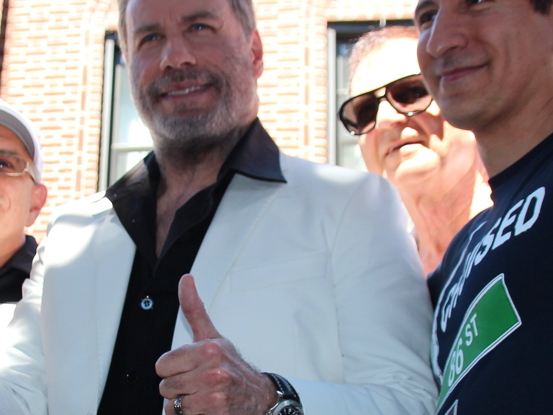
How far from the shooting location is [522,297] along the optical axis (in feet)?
4.80

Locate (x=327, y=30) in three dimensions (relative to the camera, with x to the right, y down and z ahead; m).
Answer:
(0.43, -1.53, 6.74)

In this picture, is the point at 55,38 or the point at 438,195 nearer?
the point at 438,195

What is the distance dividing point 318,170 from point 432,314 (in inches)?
20.4

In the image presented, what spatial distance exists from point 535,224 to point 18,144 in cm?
234

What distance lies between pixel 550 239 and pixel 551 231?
0.05 ft

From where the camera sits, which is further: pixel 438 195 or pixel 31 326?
pixel 438 195

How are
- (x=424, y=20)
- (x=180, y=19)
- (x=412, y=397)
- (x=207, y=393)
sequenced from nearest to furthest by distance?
1. (x=207, y=393)
2. (x=412, y=397)
3. (x=424, y=20)
4. (x=180, y=19)

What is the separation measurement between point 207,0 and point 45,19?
194 inches

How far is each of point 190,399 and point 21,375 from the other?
89 cm

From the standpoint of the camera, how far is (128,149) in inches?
267

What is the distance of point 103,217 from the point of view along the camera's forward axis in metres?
2.29

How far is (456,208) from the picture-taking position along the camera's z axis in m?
2.87

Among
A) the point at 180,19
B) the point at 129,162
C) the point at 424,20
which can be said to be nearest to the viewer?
the point at 424,20

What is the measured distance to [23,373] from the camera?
83.4 inches

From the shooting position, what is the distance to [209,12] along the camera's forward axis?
249 cm

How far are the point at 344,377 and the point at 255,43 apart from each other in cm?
130

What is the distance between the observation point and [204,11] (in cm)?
249

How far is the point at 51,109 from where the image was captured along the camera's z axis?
6.71m

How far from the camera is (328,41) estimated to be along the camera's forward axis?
22.0 feet

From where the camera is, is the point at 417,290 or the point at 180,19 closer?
the point at 417,290

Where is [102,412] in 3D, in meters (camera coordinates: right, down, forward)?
(-0.44, 0.52, 1.93)

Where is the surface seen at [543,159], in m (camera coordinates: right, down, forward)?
(0.58, -0.10, 1.71)
